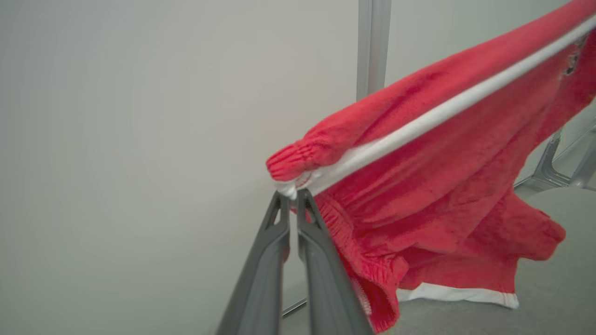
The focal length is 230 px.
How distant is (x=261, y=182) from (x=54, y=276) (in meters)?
0.304

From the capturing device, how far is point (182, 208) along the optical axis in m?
0.333

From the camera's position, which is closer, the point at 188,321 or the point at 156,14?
the point at 156,14

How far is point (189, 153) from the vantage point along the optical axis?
1.006ft

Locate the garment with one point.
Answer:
(433, 195)

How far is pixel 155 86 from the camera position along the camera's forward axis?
0.841 feet

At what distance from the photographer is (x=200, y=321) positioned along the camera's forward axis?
446 millimetres

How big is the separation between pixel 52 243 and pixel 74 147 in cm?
12.9

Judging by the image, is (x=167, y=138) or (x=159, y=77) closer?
(x=159, y=77)

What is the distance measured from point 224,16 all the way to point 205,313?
0.501 m

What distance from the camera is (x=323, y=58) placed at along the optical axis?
34.2 cm

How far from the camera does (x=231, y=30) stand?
0.888 feet

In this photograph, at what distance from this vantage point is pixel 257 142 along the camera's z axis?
13.80 inches

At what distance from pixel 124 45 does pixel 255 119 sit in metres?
0.167

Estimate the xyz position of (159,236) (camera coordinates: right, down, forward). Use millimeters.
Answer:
(-203, 86, 332)

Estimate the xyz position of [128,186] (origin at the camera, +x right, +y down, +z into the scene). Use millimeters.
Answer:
(-215, 11, 285)

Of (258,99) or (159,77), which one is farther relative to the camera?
(258,99)

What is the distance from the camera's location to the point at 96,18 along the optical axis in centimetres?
20.7
